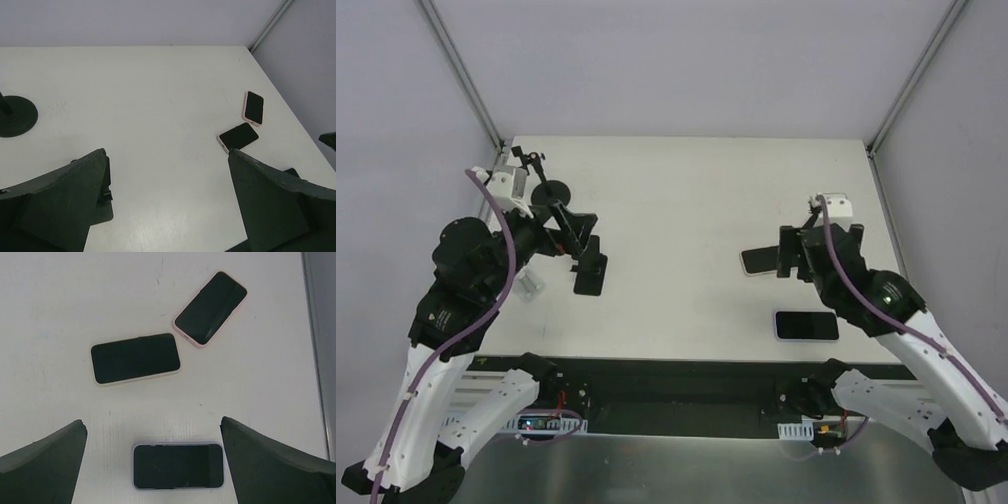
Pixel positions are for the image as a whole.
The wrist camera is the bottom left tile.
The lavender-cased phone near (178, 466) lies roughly 25.0 centimetres from the fingertips.
